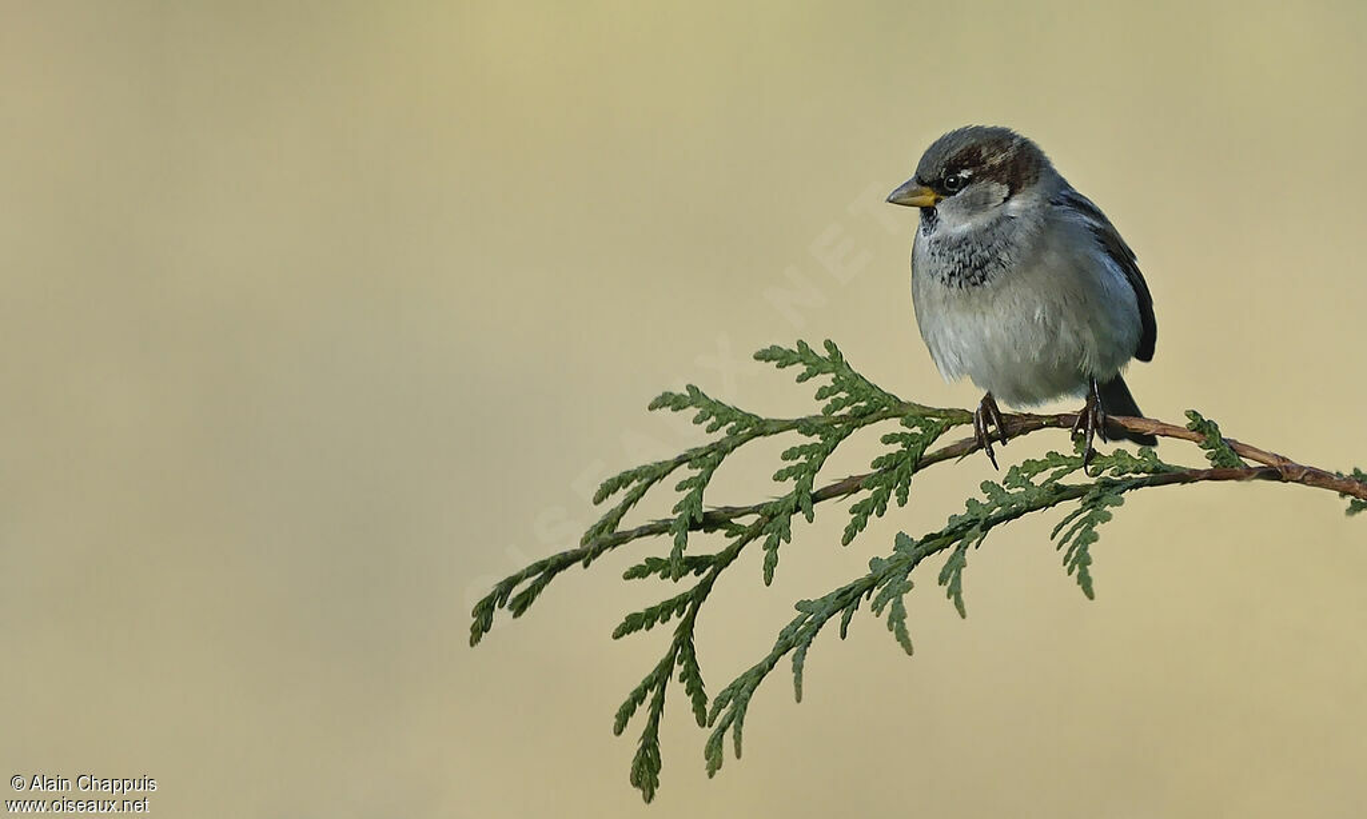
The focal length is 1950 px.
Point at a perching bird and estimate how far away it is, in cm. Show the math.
Location: (1024, 282)
Opposite edges: (943, 136), (1139, 443)
Size in the image = √((1139 - 943)² + (443 - 136)²) = 364 px
Physical size ≈ 9.1 cm
Depth = focal length × physical size / size in the image = 1950 × 9.1 / 364 = 48.8 cm
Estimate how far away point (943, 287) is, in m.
0.490
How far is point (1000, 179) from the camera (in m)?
0.495
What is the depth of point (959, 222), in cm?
49.0
